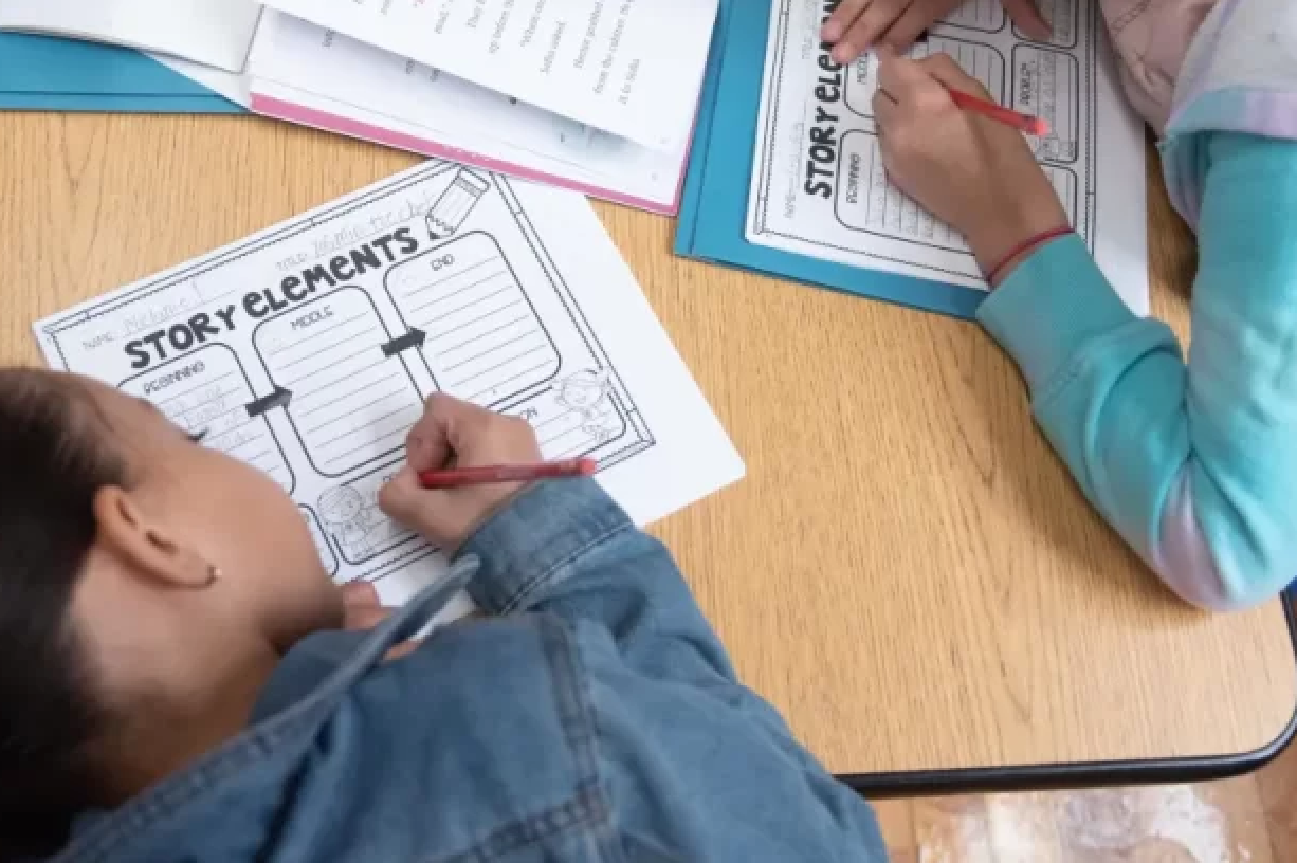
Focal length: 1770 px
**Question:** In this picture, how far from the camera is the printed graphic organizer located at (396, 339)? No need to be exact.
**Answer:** 88cm

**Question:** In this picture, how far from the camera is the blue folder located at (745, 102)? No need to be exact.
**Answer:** 96cm

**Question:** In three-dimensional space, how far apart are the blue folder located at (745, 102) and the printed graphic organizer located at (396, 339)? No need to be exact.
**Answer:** 23cm

